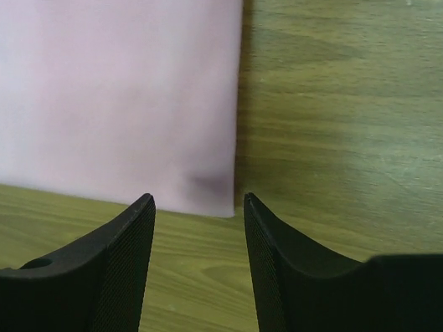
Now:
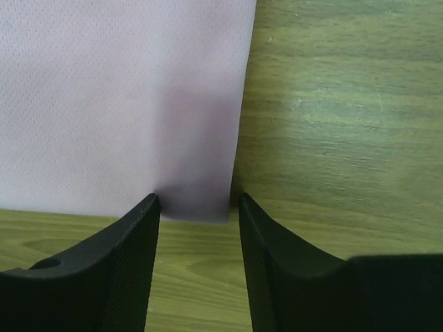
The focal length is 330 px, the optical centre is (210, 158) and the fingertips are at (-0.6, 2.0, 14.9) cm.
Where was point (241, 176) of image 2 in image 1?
[242, 185]
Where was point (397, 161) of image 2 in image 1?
[380, 184]
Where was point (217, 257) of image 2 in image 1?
[226, 264]
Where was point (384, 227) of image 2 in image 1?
[377, 248]
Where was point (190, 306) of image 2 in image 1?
[205, 309]
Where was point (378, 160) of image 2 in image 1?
[362, 182]
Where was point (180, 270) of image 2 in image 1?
[196, 273]
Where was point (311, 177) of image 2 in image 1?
[304, 195]
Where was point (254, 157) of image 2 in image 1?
[252, 175]
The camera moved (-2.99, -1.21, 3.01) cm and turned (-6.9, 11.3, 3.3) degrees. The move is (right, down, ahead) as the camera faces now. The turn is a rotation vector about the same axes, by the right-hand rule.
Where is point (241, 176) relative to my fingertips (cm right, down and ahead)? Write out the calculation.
In image 1: (242, 185)
Lens distortion: small
Without the rotation = (242, 185) rotated by (6.9, -11.3, -3.3) degrees = (177, 145)
Disparity in x = 177 - 241 = -64 px
Pixels from centre = 177 - 210 = -33 px
Depth = (focal length * move right - pixels from centre * move ahead) / disparity = (330 * (-2.99) - (-33) * 3.01) / (-64) = (-986.7 - (-99.33)) / (-64) = -887.37 / (-64) = 13.9 cm
Right of the camera = (x - centre x) * depth / focal length = (241 - 210) * 13.9 / 330 = 1.3 cm
Down from the camera = (y - centre y) * depth / focal length = (176 - 158) * 13.9 / 330 = 0.8 cm
Offset = (right, down, depth) - fingertips = (1.3, 0.8, 13.9) - (-0.6, 2.0, 14.9) = (1.9, -1.2, -1.0) cm
Between the fingers? maybe
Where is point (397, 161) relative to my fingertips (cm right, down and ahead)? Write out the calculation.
In image 1: (380, 184)
Lens distortion: small
Without the rotation = (380, 184) rotated by (6.9, -11.3, -3.3) degrees = (304, 136)
Disparity in x = 304 - 397 = -93 px
Pixels from centre = 304 - 210 = 94 px
Depth = (focal length * move right - pixels from centre * move ahead) / disparity = (330 * (-2.99) - 94 * 3.01) / (-93) = (-986.7 - 282.94) / (-93) = -1269.64 / (-93) = 13.7 cm
Right of the camera = (x - centre x) * depth / focal length = (397 - 210) * 13.7 / 330 = 7.8 cm
Down from the camera = (y - centre y) * depth / focal length = (161 - 158) * 13.7 / 330 = 0.1 cm
Offset = (right, down, depth) - fingertips = (7.8, 0.1, 13.7) - (-0.6, 2.0, 14.9) = (8.4, -1.9, -1.2) cm
Between the fingers? no
